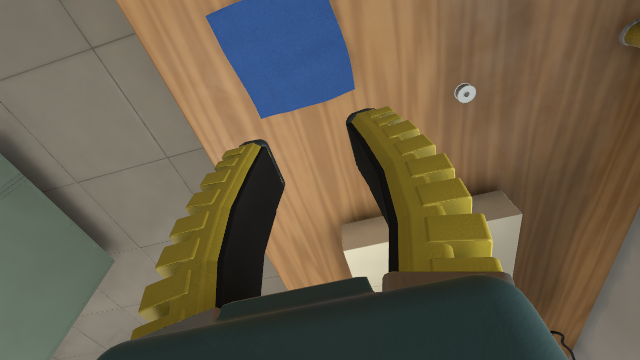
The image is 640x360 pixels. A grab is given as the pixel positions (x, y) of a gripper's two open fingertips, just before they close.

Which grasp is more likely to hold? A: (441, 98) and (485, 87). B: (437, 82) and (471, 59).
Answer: A

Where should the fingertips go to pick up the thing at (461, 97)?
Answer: [[449, 105], [478, 76]]

